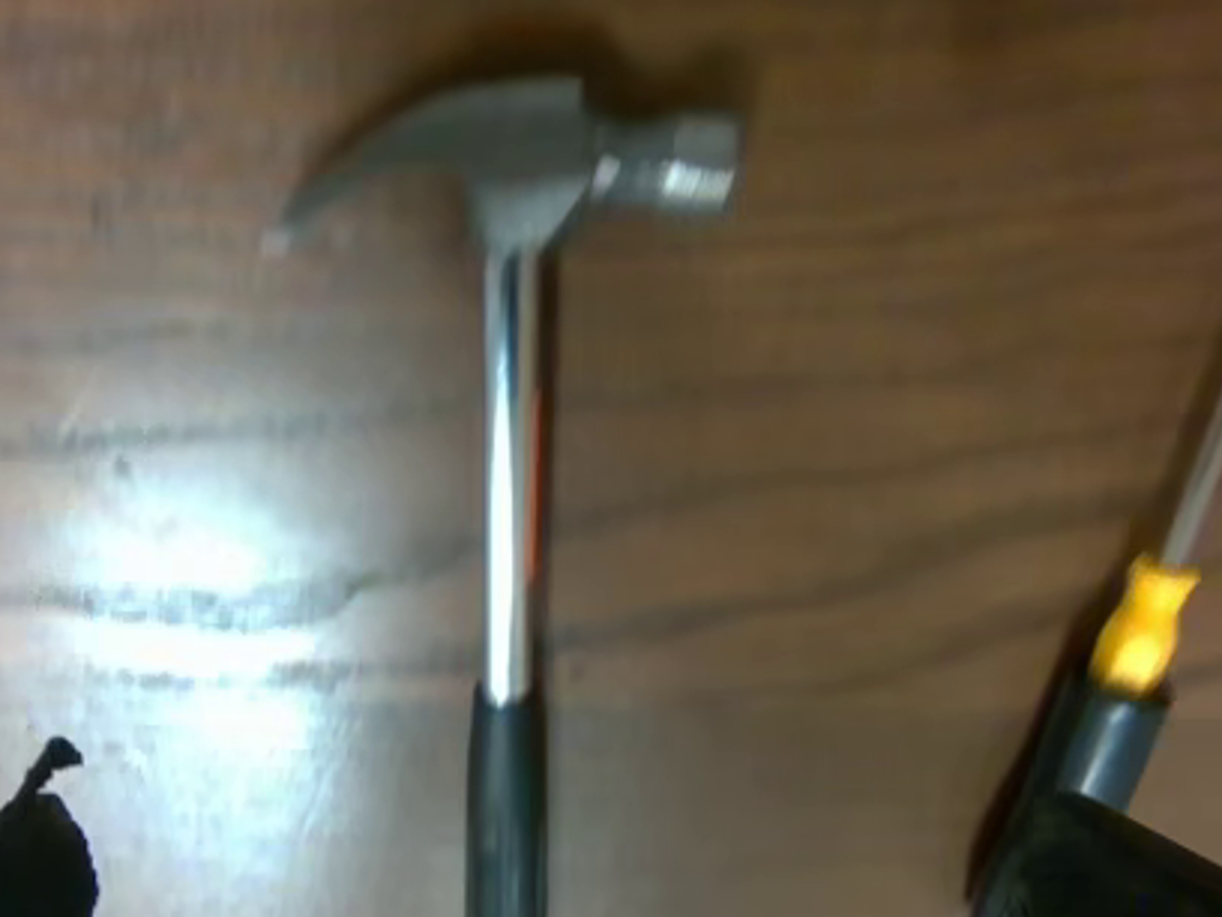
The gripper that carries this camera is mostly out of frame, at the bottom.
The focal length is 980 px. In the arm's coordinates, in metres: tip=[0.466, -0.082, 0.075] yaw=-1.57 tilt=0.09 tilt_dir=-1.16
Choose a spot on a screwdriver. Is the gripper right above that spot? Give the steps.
Screwdriver: at (1109, 699)
Spot straight below the gripper: (509, 538)
Gap right in the image ≈ 0.109 m
Gap up in the image ≈ -0.030 m
Image right, in the arm's axes = (cos(yaw), sin(yaw)) = (cos(-1.57), sin(-1.57)) = (0.001, -1.000)
Image up, in the arm's axes = (-sin(yaw), cos(yaw)) = (1.000, 0.001)
Move = gap right × image right + gap up × image up = 0.109 × (0.001, -1.000) + (-0.030) × (1.000, 0.001) = (-0.030, -0.109) m
Target = tip + move = (0.466, -0.082) + (-0.030, -0.109) = (0.436, -0.191) m
Distance to move = √((-0.030)² + (-0.109)²) = 0.113 m
Lined up (within 0.02 m)? 0.113 ≥ 0.02, so no
